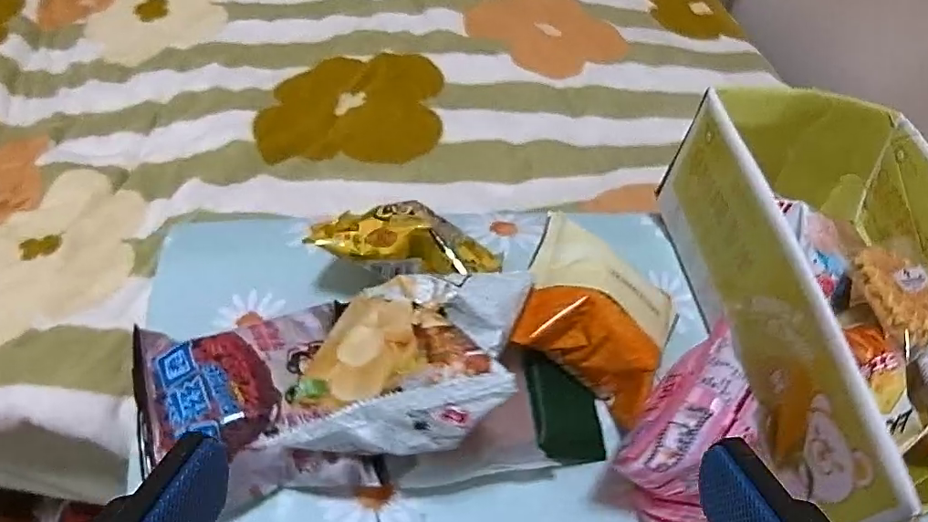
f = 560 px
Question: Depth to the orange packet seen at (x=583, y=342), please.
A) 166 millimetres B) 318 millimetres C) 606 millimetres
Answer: B) 318 millimetres

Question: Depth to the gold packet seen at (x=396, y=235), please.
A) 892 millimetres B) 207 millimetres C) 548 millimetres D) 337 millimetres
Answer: D) 337 millimetres

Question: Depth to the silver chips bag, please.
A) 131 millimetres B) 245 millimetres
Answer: B) 245 millimetres

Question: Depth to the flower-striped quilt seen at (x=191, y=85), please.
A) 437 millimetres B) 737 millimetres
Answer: B) 737 millimetres

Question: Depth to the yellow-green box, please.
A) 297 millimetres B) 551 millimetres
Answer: A) 297 millimetres

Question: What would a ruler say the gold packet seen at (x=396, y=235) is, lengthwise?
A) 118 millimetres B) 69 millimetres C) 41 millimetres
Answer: A) 118 millimetres

